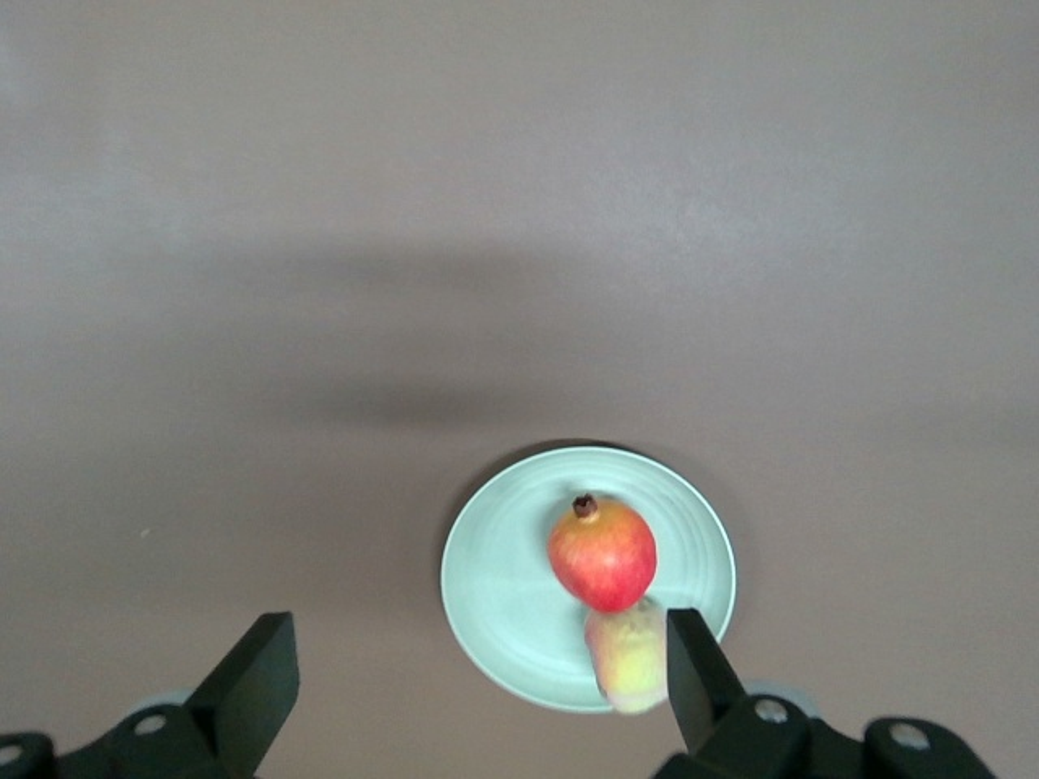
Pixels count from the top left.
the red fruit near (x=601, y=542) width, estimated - 0.08 meters.
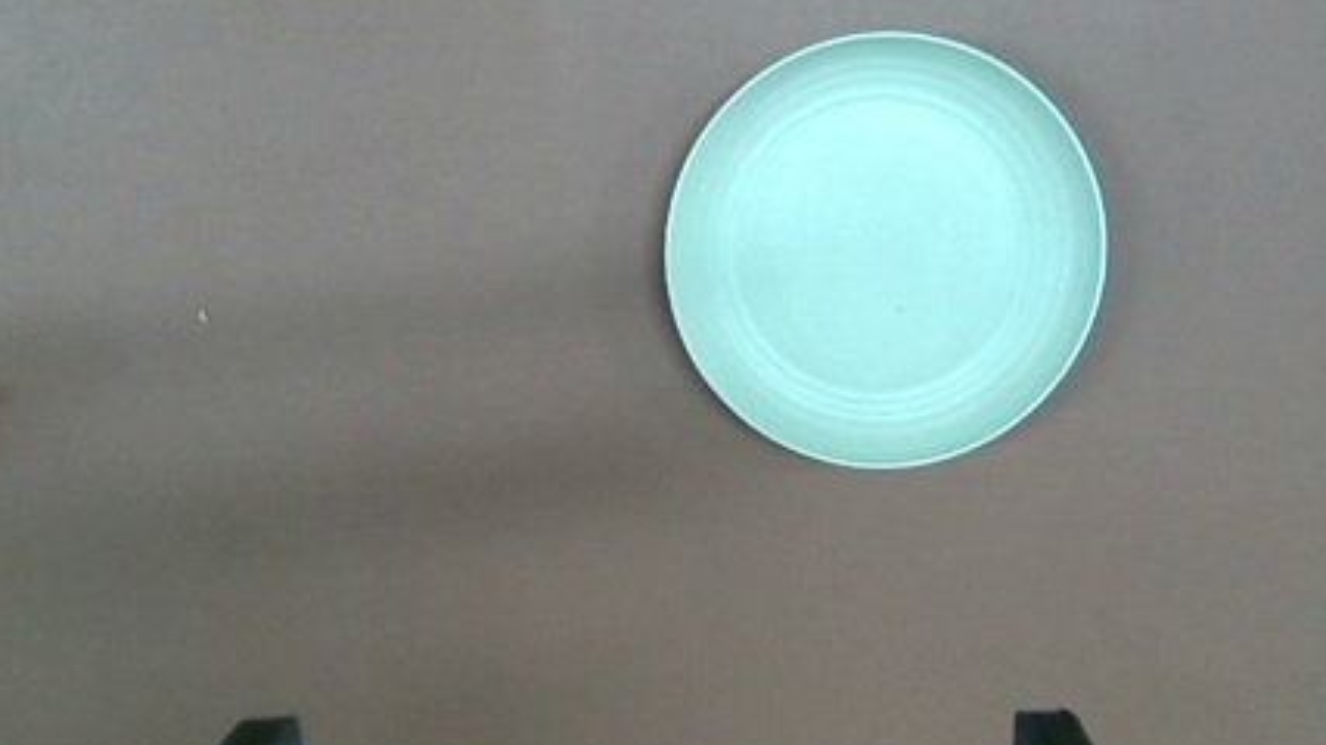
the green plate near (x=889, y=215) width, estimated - 0.22 meters.
